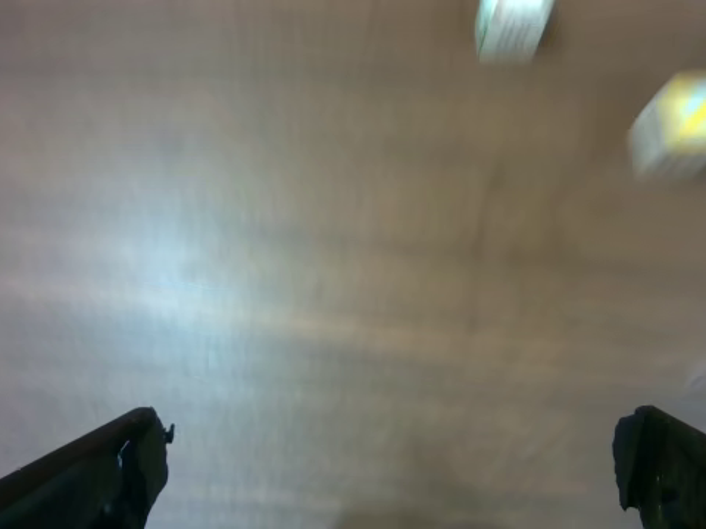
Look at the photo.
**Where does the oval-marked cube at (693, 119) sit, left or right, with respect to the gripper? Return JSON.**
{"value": "right"}

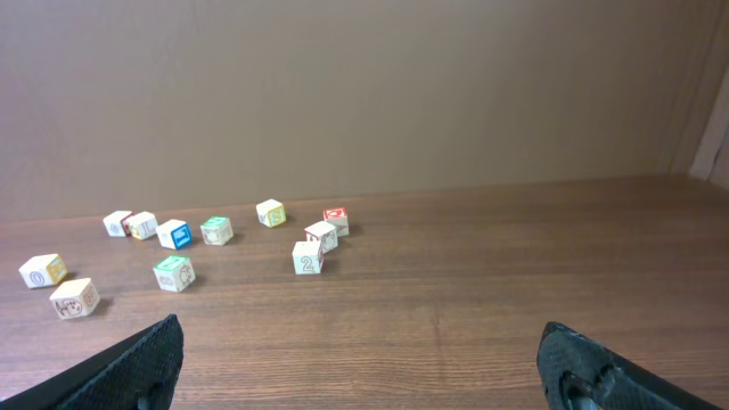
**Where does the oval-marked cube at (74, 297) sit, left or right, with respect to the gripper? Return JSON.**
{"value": "left"}

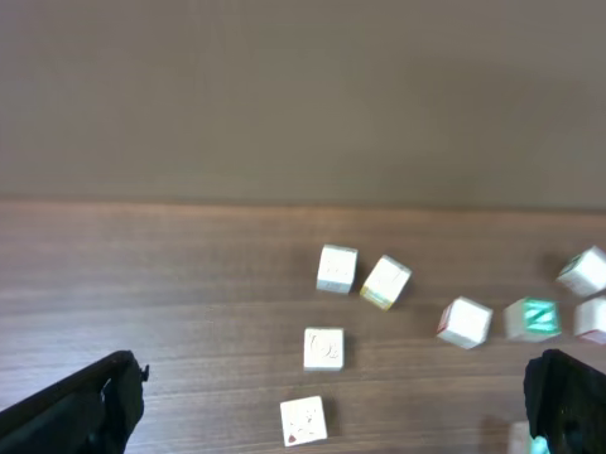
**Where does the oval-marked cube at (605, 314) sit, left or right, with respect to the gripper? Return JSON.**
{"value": "right"}

